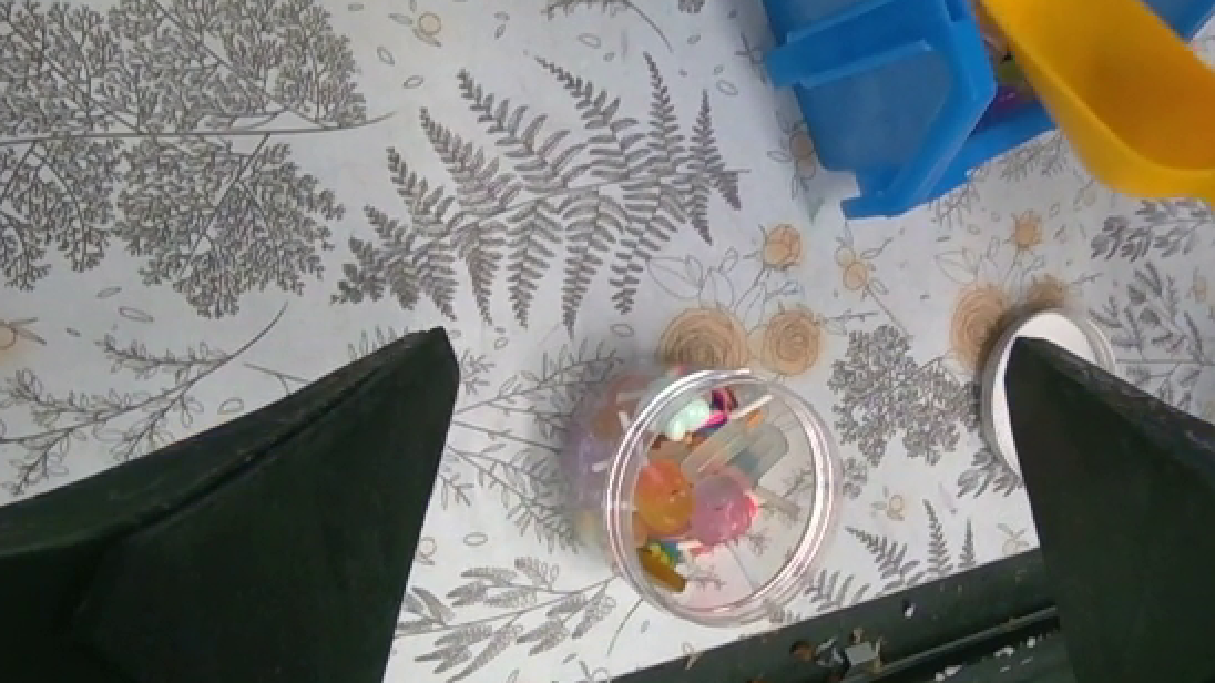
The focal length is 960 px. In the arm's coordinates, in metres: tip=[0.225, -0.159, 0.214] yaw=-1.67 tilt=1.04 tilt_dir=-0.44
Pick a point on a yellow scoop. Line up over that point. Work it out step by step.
Yellow scoop: pixel (1158, 123)
Going straight down, the gripper lands at: (436, 331)
Error right in the image ≈ 0.226 m
Error up in the image ≈ 0.074 m
Image right, in the arm's axes = (cos(yaw), sin(yaw)) = (cos(-1.67), sin(-1.67)) = (-0.099, -0.995)
Image up, in the arm's axes = (-sin(yaw), cos(yaw)) = (0.995, -0.099)
Move = error right * image right + error up * image up = 0.226 * (-0.099, -0.995) + 0.074 * (0.995, -0.099) = (0.051, -0.232) m
Target = tip + move = (0.225, -0.159) + (0.051, -0.232) = (0.276, -0.391) m
Length of the move = sqrt(0.051^2 + (-0.232)^2) = 0.238 m
Lined up already (within 0.02 m)? 0.238 >= 0.02, so no
